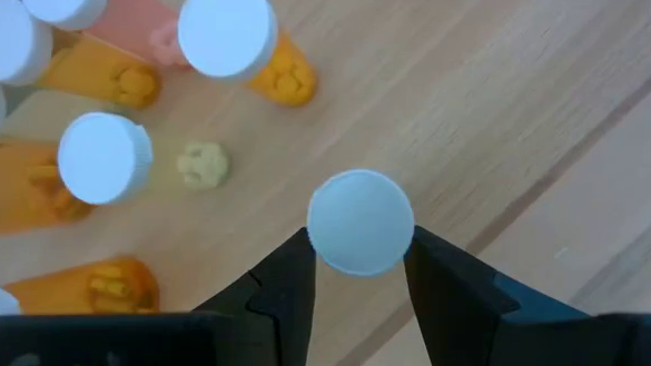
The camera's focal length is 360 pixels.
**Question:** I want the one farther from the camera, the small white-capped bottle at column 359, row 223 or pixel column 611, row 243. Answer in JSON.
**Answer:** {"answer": "pixel column 611, row 243"}

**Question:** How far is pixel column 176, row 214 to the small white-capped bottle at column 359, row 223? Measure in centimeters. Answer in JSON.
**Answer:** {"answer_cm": 10.8}

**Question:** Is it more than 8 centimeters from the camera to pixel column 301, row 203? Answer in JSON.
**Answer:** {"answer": true}

